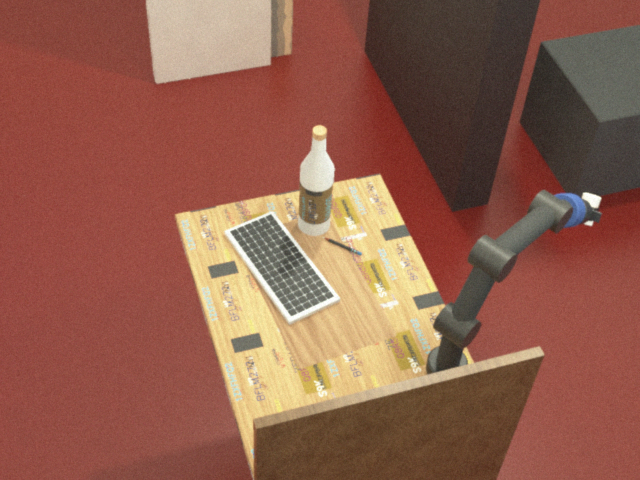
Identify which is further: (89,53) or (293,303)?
(89,53)

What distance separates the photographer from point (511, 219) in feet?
10.922

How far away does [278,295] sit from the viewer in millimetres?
2161

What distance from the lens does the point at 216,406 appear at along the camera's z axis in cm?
279.8

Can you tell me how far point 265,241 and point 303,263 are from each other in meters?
0.109

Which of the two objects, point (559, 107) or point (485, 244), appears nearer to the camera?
point (485, 244)

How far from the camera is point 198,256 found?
7.367 feet

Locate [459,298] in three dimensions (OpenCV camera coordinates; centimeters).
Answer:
(27.3, 11.5, 191.6)

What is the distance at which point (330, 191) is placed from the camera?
2.214 metres

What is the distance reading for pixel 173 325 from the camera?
9.765 feet

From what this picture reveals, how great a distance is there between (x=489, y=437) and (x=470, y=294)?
30.1 cm

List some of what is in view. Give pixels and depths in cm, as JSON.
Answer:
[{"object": "keyboard", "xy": [281, 267], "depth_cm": 221.3}]

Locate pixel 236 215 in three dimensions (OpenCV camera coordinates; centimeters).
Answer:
(-19.9, -5.8, 233.4)

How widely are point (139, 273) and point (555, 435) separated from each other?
1.360 meters

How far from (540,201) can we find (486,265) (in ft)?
0.856

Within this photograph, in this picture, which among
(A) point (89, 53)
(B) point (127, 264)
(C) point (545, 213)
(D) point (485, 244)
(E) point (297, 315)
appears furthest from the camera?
(A) point (89, 53)

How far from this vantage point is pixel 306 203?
2228mm

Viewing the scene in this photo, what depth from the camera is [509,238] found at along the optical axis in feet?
6.253
